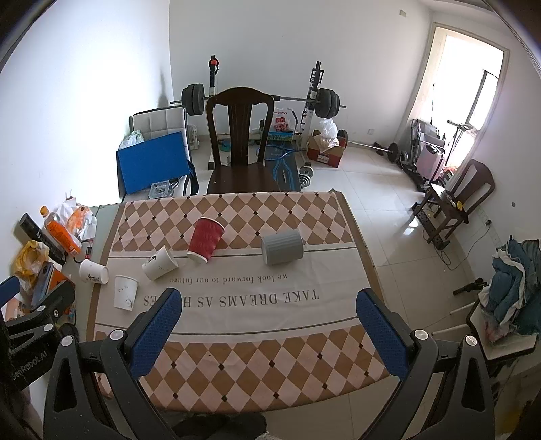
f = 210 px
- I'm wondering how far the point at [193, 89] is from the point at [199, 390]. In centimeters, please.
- Looks like 205.8 centimeters.
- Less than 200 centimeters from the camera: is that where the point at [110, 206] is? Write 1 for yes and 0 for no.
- 1
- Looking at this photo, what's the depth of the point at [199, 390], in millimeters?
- Estimated at 370 millimeters.
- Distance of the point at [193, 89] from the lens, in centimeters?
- 148.8 centimeters.
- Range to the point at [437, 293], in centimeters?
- It's 133.0 centimeters away.
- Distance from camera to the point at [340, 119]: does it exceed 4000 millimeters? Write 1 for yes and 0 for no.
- 0
